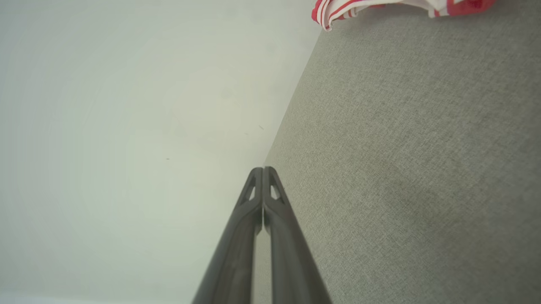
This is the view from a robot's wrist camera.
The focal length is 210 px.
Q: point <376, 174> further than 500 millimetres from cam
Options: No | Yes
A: No
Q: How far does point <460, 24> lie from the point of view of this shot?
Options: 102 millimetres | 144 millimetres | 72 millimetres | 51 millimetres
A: 144 millimetres
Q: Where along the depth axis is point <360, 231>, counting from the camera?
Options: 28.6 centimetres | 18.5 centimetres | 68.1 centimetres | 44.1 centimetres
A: 18.5 centimetres
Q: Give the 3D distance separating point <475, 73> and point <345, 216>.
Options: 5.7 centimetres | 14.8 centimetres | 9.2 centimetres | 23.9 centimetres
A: 14.8 centimetres
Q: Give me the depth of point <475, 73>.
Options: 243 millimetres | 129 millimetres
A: 129 millimetres
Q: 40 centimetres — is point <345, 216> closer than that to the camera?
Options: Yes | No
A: Yes
